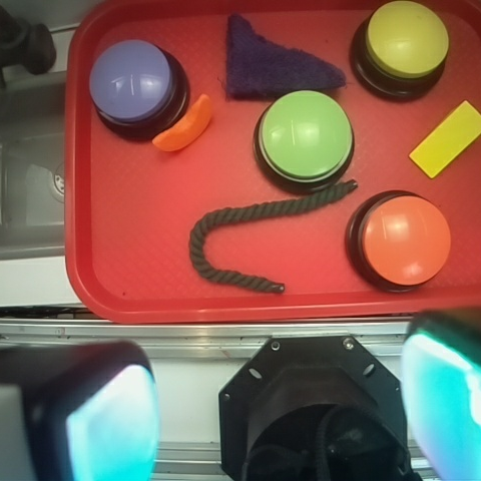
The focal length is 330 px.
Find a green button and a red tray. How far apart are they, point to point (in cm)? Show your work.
Green button: at (306, 136), depth ~ 26.9 cm
Red tray: at (109, 286), depth ~ 29.3 cm
Offset across the image ~ 21.5 cm
Depth offset = 29.3 - 26.9 = 2.4 cm
Distance = sqrt(offset across the image**2 + depth offset**2) = sqrt(21.5**2 + 2.4**2) = 21.6 cm
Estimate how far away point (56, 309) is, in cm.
29.5
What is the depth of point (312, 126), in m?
0.269
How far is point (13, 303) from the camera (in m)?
0.293
